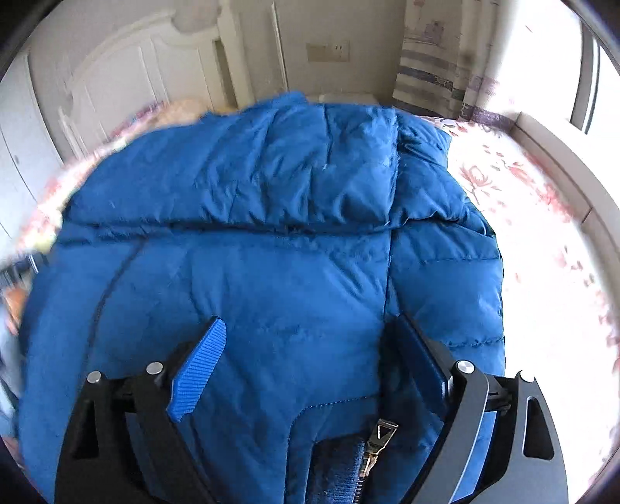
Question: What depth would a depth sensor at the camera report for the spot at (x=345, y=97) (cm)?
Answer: 79.7 cm

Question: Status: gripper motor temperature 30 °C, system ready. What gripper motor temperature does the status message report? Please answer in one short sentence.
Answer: The status message reports a gripper motor temperature of 30 °C.

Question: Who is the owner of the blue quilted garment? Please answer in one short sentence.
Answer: The photo does not show who owns the garment, so I cannot tell.

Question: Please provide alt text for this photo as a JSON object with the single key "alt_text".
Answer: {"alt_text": "A blue quilted garment lies on a bed with floral bedding, viewed from above a black gripper."}

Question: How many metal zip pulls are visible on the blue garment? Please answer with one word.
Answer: One

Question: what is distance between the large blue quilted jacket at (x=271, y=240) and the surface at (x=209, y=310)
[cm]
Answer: 5.4 cm

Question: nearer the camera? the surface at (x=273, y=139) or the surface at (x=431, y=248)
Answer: The surface at (x=431, y=248)

